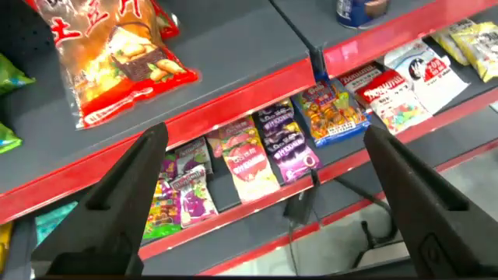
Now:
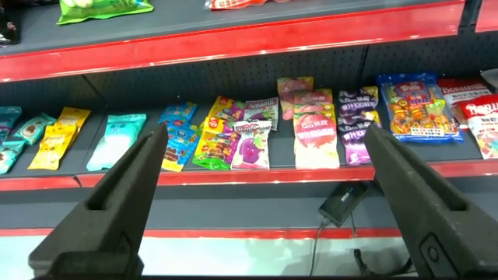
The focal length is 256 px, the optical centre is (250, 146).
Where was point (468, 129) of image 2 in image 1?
[373, 112]
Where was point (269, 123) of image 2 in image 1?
[203, 168]
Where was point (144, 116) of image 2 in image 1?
[75, 204]
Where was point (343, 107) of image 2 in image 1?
[266, 127]
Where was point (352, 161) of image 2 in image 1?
[288, 178]
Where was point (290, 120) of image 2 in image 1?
[222, 157]
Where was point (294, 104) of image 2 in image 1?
[220, 139]
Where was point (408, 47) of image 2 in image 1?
hidden
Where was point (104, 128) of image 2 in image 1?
[35, 235]
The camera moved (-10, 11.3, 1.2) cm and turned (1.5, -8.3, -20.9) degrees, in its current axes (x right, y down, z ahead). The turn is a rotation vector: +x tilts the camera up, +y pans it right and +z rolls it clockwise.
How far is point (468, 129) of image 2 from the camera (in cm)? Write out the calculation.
In image 1: (373, 112)
Lens distortion: small
With the camera's turn undone = (373, 112) rotated by (-1.5, 8.3, 20.9) degrees = (425, 173)
Disparity in y = 173 - 129 = 44 px
Pixels from centre = 173 - 146 = 27 px
Depth = (focal length * move down - pixels from centre * move ahead) / disparity = (256 * 11.3 - 27 * 1.2) / 44 = (2892.8 - 32.4) / 44 = 2860.4 / 44 = 65.0 cm
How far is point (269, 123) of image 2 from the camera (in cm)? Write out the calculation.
In image 1: (203, 168)
Lens distortion: small
With the camera's turn undone = (203, 168) rotated by (-1.5, 8.3, 20.9) degrees = (234, 163)
Disparity in y = 163 - 123 = 40 px
Pixels from centre = 163 - 146 = 17 px
Depth = (focal length * move down - pixels from centre * move ahead) / disparity = (256 * 11.3 - 17 * 1.2) / 40 = (2892.8 - 20.4) / 40 = 2872.4 / 40 = 71.8 cm
